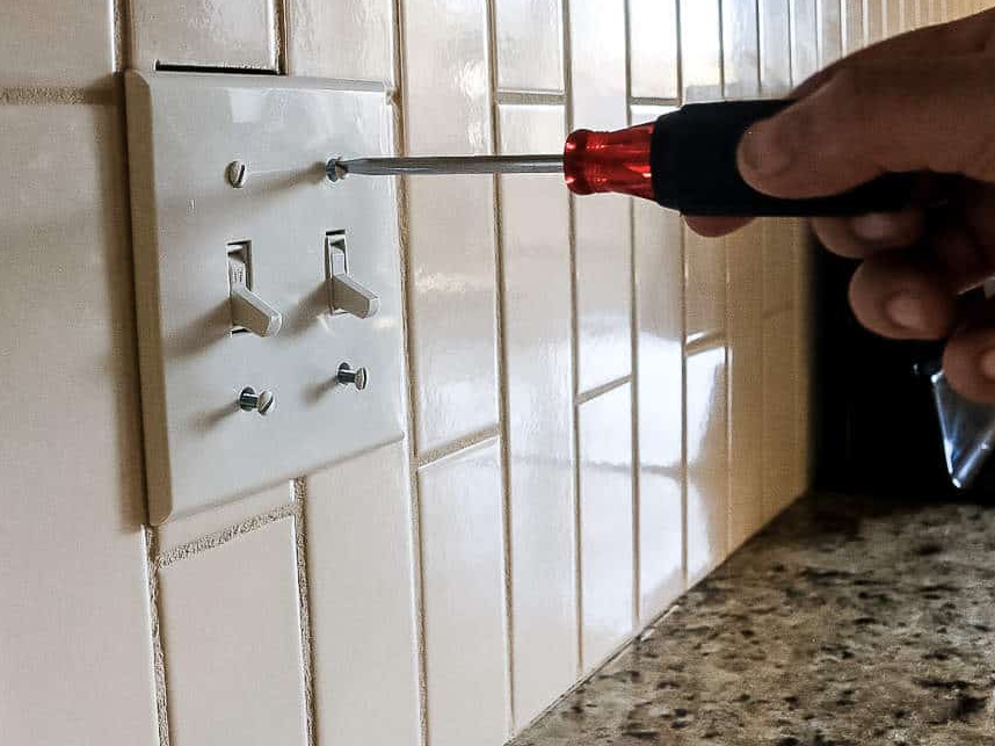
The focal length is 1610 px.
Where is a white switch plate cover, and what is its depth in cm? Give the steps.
Position in the image: (281, 279)
Opposite edges: (258, 77), (258, 490)
Size in the image = 490 - 77 = 413 px
Physical size: about 12.1 cm
Depth = focal length * physical size / size in the image = 1610 * 12.1 / 413 = 47.2 cm
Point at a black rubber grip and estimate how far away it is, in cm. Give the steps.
Position in the image: (718, 174)
Opposite edges: (652, 145), (906, 204)
Size in the image = sqrt((906 - 652)^2 + (204 - 145)^2) = 261 px
Physical size: about 6.3 cm
Depth = focal length * physical size / size in the image = 1610 * 6.3 / 261 = 38.9 cm
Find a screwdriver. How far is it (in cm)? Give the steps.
Position in the image: (656, 167)
Opposite edges: (329, 163), (909, 178)
Size in the image = sqrt((909 - 329)^2 + (178 - 163)^2) = 580 px
Physical size: about 14.1 cm
Depth = focal length * physical size / size in the image = 1610 * 14.1 / 580 = 39.1 cm
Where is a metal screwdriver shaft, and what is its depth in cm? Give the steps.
Position in the image: (442, 166)
Opposite edges: (325, 167), (564, 163)
Size in the image = sqrt((564 - 325)^2 + (167 - 163)^2) = 239 px
Physical size: about 6.8 cm
Depth = focal length * physical size / size in the image = 1610 * 6.8 / 239 = 45.8 cm
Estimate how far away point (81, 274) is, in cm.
43.3
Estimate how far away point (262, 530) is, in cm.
49.0
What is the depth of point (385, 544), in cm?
54.4
